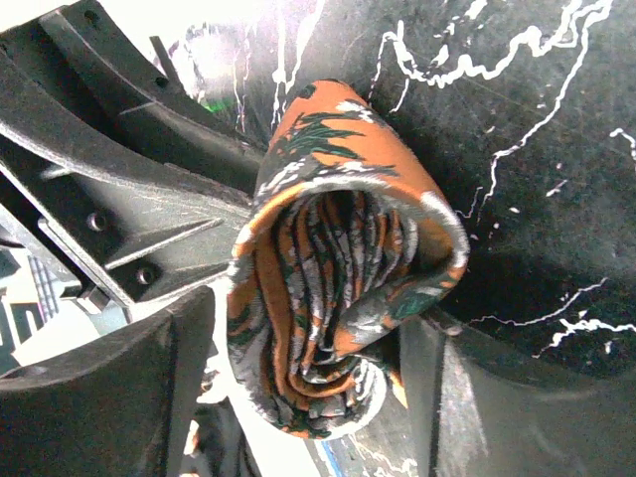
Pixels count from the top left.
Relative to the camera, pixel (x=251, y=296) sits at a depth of 4 inches.
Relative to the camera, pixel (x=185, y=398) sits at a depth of 5 inches.
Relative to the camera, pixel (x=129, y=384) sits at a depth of 3 inches.
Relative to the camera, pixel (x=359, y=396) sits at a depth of 5 inches.
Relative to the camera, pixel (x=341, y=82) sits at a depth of 6 inches.
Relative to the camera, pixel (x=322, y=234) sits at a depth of 4 inches.
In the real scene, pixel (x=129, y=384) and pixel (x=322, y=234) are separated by 2 inches, point to point.
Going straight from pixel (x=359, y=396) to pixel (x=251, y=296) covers 2 inches.
